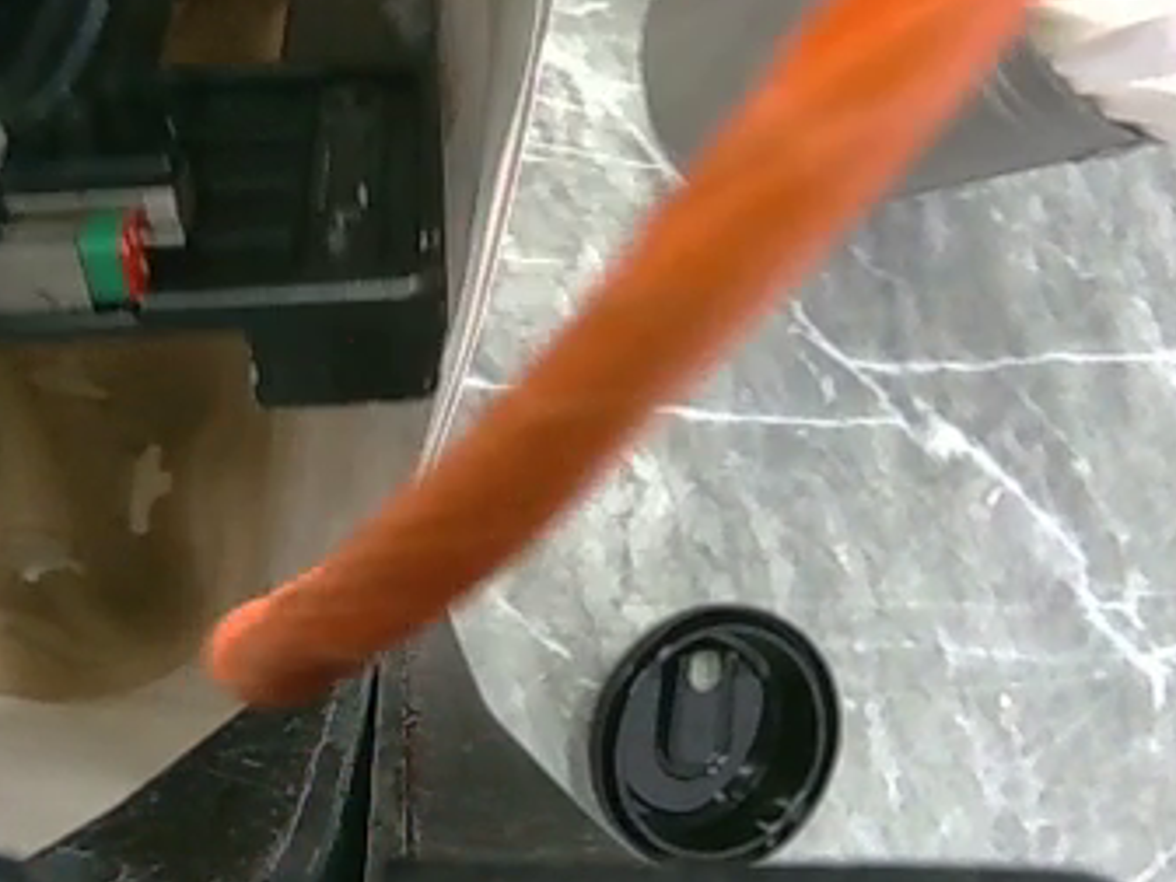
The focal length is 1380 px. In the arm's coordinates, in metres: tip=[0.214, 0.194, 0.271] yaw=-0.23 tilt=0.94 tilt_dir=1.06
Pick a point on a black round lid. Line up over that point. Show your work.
Black round lid: pixel (715, 715)
Going straight down, the gripper lands at: (135, 531)
Offset right in the image ≈ 0.202 m
Offset up in the image ≈ -0.069 m
Image right, in the arm's axes = (cos(yaw), sin(yaw)) = (cos(-0.23), sin(-0.23)) = (0.974, -0.228)
Image up, in the arm's axes = (-sin(yaw), cos(yaw)) = (0.228, 0.974)
Move = offset right × image right + offset up × image up = 0.202 × (0.974, -0.228) + (-0.069) × (0.228, 0.974) = (0.181, -0.113) m
Goal = tip + move = (0.214, 0.194) + (0.181, -0.113) = (0.395, 0.081) m
Length of the move = √(0.181² + (-0.113)²) = 0.213 m
Lined up to begin with (within 0.02 m)? 0.213 ≥ 0.02, so no
